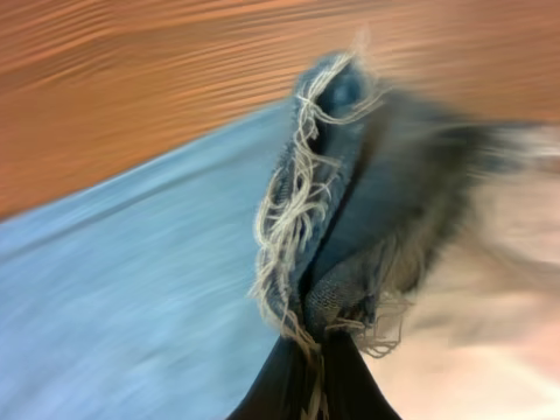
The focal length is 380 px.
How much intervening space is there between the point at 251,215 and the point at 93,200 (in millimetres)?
120

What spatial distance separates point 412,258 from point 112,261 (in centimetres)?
20.1

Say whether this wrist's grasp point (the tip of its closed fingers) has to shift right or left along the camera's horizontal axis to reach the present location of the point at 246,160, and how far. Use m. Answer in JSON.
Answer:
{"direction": "left", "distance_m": 0.028}

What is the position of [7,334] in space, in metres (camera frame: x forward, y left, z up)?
(0.308, 0.208, -0.095)

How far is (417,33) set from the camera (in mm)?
202

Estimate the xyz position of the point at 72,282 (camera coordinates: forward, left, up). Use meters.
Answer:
(0.286, 0.148, -0.053)

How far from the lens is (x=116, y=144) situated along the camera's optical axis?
0.869 feet

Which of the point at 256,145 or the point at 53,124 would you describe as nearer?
the point at 256,145

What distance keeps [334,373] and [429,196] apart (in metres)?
0.146

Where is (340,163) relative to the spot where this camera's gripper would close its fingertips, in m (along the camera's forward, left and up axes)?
(0.107, -0.024, 0.059)

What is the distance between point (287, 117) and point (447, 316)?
5.65 inches

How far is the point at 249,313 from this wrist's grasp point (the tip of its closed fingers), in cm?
14.5

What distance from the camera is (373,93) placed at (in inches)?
7.97

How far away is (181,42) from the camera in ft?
0.785

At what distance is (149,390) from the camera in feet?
0.871

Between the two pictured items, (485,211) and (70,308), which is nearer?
(485,211)

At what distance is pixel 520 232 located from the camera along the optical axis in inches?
7.18

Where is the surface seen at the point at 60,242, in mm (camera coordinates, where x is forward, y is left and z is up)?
(284, 156, -23)

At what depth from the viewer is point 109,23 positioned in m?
0.250

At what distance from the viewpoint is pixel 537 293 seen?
0.180 metres

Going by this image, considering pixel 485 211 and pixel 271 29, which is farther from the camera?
pixel 271 29

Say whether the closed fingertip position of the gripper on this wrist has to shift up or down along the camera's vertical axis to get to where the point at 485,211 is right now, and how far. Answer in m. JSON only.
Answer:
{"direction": "up", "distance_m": 0.034}

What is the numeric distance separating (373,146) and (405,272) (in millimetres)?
69

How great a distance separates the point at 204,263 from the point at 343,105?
13.0 cm

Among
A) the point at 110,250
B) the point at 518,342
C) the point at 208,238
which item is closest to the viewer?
the point at 518,342

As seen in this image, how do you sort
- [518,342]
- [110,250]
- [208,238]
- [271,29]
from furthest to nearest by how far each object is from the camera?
[110,250]
[208,238]
[271,29]
[518,342]

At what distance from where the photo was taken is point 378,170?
19.8cm
